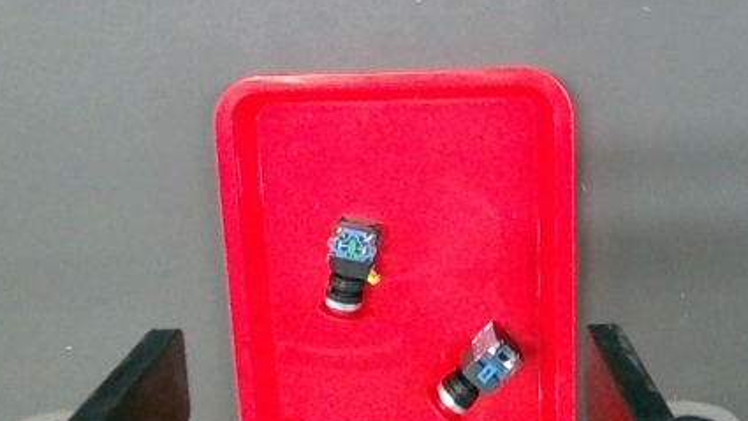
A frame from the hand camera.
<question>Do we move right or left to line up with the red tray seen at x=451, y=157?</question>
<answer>right</answer>
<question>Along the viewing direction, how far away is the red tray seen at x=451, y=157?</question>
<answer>~529 mm</answer>
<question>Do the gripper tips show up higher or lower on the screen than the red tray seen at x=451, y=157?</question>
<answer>lower</answer>
